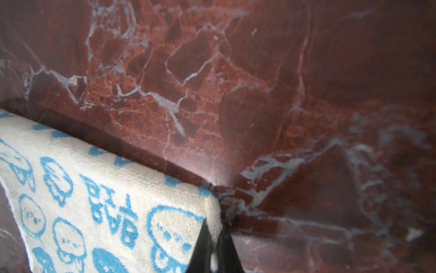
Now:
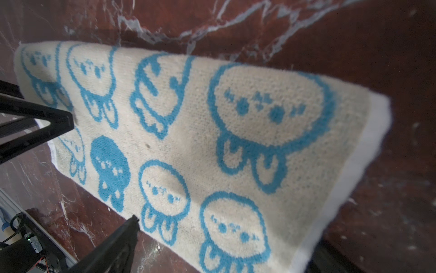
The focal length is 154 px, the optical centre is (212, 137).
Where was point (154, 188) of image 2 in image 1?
out of view
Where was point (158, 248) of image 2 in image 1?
out of view
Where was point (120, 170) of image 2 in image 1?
out of view
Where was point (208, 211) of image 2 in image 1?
out of view
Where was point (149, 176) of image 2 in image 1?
out of view
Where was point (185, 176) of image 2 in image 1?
out of view
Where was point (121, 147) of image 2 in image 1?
out of view
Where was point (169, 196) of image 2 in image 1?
out of view
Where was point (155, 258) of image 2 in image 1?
out of view
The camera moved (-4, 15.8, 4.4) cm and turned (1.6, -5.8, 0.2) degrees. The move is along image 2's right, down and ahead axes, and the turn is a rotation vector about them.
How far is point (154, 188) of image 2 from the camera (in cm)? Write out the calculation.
In image 1: out of view, so can't triangulate
Depth by eye ≈ 12.0 cm
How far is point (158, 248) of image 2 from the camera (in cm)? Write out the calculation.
In image 1: out of view, so can't triangulate
Depth by eye ≈ 16.5 cm
